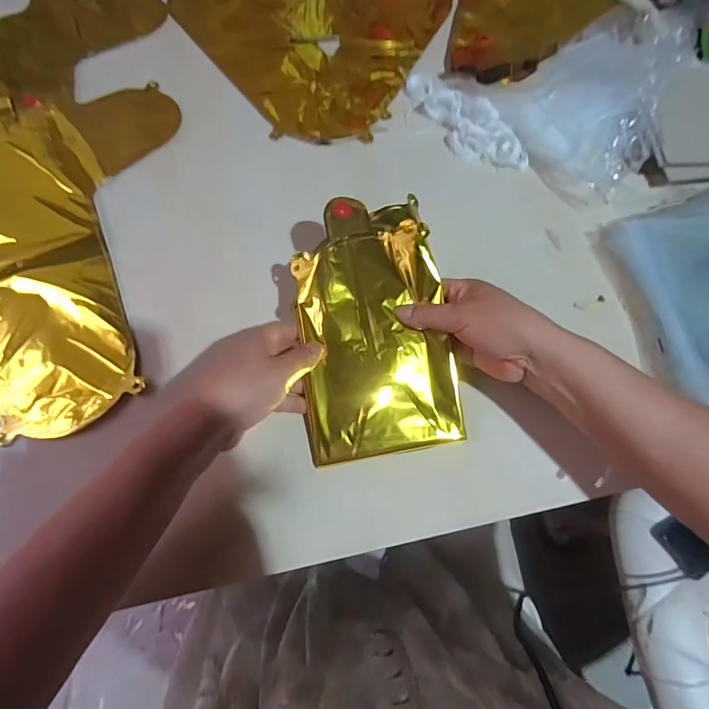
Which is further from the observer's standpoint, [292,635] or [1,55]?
[1,55]

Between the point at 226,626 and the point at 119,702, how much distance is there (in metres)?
0.726

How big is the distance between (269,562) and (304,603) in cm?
13.4

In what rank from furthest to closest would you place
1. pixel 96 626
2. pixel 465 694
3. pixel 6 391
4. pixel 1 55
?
1. pixel 1 55
2. pixel 6 391
3. pixel 465 694
4. pixel 96 626

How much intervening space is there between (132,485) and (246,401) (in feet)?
0.278

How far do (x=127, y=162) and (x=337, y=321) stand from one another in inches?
12.64

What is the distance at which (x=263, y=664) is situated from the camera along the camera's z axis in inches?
15.70

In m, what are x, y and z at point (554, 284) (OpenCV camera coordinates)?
(0.209, -0.074, 0.467)

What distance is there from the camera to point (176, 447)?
28.6 centimetres

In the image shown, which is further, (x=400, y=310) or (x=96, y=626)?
(x=400, y=310)

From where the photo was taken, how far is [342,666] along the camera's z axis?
0.354 m

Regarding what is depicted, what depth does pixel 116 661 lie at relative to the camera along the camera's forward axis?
0.992 metres

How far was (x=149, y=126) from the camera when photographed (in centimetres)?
50.9

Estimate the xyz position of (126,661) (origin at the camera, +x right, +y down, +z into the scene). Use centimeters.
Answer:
(-49.7, 66.7, 99.4)

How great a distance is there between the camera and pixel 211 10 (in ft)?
1.969

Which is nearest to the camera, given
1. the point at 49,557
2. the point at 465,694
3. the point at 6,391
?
the point at 49,557

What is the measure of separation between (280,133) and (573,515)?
1.081 metres

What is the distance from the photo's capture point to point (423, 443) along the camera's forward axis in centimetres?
37.6

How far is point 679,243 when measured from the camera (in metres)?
0.464

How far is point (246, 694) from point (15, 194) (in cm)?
52.2

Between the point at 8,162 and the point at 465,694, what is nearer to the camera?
the point at 465,694

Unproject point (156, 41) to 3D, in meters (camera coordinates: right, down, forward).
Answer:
(-0.263, -0.415, 0.567)

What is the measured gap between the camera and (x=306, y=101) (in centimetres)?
54.0
